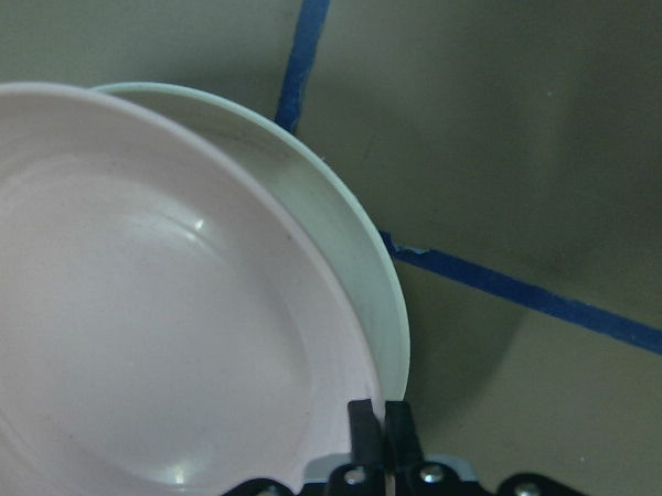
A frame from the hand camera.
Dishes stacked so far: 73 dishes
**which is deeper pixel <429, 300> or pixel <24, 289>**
Pixel <429, 300>.

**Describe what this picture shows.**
A pale pinkish dish is held by a black gripper over a pale greenish one, on a grey-brown surface marked with strips of blue tape.

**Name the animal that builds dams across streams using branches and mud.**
The beaver

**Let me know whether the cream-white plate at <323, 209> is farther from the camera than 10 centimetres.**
Yes.

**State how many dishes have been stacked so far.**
73 dishes have been stacked so far.

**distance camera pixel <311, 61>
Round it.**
19 centimetres.

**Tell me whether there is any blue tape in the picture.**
Yes, there is blue tape in the picture.

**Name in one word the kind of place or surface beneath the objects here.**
Tabletop

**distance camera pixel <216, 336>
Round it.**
18 centimetres.

